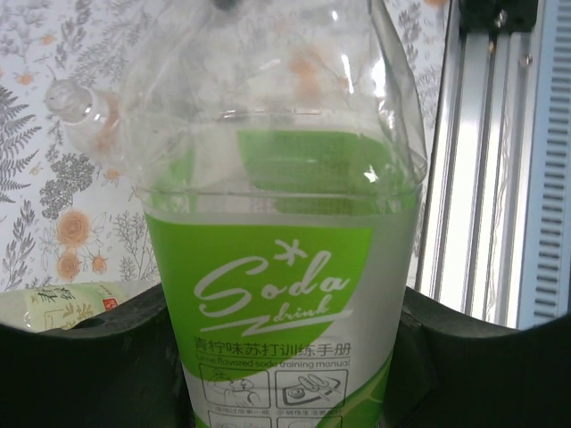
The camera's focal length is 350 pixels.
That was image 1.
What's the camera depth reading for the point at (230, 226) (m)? 0.059 m
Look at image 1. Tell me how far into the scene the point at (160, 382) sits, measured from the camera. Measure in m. 0.079 m
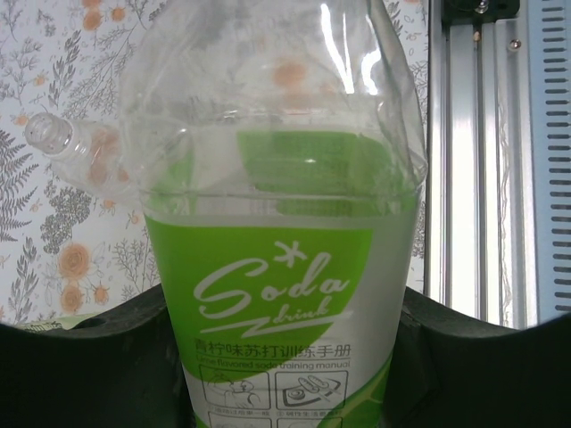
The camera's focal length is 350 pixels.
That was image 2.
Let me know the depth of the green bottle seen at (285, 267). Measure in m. 0.060 m
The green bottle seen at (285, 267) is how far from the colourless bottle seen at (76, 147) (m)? 0.254 m
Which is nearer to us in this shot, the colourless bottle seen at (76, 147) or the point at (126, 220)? the colourless bottle seen at (76, 147)
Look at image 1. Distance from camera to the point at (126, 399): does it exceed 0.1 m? no
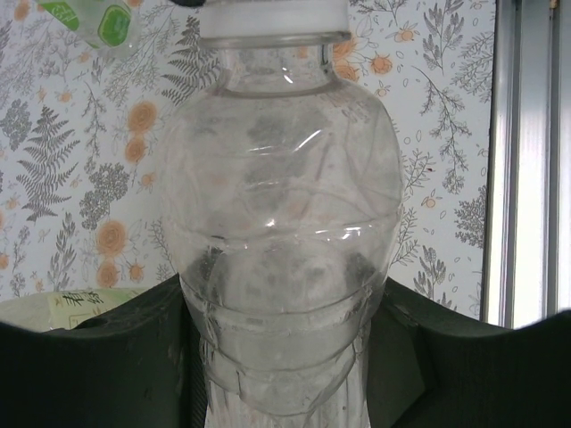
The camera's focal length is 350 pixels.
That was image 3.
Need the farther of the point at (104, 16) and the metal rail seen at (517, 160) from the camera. the point at (104, 16)
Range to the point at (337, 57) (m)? 0.360 m
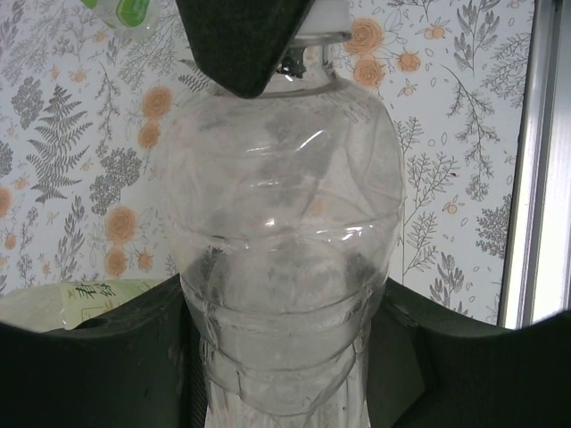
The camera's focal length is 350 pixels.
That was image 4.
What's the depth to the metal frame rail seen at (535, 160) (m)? 0.290 m
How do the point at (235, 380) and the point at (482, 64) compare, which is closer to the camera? the point at (235, 380)
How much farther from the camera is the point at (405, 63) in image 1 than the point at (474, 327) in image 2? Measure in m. 0.291 m
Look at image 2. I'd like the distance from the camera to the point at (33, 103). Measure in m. 0.456 m
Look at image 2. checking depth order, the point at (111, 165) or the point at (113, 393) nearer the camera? the point at (113, 393)
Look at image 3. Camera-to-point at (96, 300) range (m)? 0.227 m
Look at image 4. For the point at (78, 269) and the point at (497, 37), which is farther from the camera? the point at (78, 269)
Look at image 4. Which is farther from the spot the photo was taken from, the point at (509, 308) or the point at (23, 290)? the point at (509, 308)
